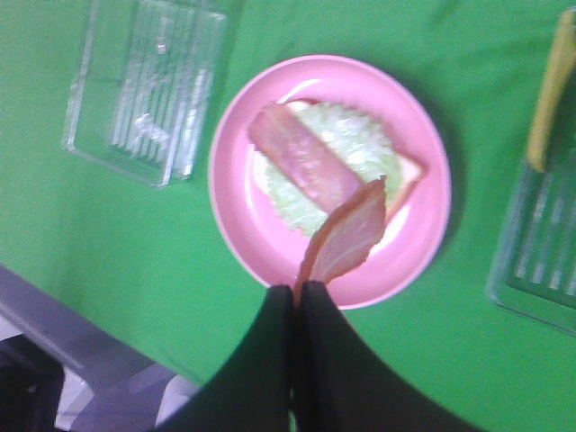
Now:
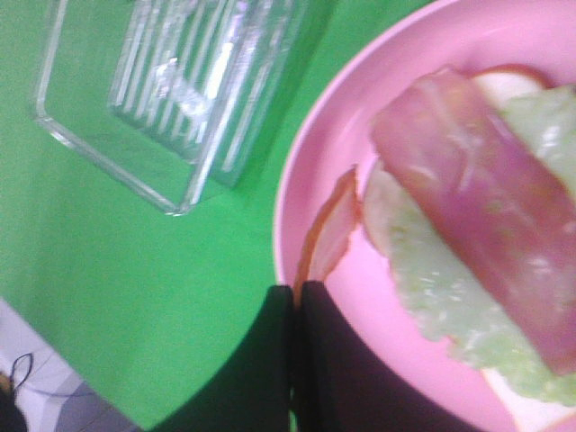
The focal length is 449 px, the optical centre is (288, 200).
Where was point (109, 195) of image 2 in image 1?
[112, 201]
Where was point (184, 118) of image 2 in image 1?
[155, 145]
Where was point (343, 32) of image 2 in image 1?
[233, 90]
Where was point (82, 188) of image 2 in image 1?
[93, 200]
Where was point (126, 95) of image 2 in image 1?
[119, 138]
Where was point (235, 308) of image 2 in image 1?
[196, 251]
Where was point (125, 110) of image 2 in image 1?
[119, 146]
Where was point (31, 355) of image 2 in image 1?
hidden
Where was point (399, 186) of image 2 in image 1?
[261, 156]
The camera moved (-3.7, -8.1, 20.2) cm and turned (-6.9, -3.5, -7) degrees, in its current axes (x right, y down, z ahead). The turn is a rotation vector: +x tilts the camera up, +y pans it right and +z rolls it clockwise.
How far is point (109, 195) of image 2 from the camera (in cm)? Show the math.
Match in image 1: (112, 201)
Lens distortion: small
Corrected for the turn = (112, 201) rotated by (6.9, 3.5, 7) degrees = (146, 128)
Disparity in y = 128 − 195 = -67 px
Pixels from centre = 128 − 200 = -72 px
Depth = (focal length × move down − pixels from centre × move ahead) / disparity = (449 × (-8.1) − (-72) × 20.2) / (-67) = (-3636.9 − (-1454.4)) / (-67) = -2182.5 / (-67) = 32.6 cm
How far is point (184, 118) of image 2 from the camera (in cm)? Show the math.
Match in image 1: (155, 145)
Lens distortion: small
Corrected for the turn = (155, 145) rotated by (6.9, 3.5, 7) degrees = (192, 76)
Disparity in y = 76 − 118 = -42 px
Pixels from centre = 76 − 200 = -124 px
Depth = (focal length × move down − pixels from centre × move ahead) / disparity = (449 × (-8.1) − (-124) × 20.2) / (-42) = (-3636.9 − (-2504.8)) / (-42) = -1132.1 / (-42) = 27.0 cm
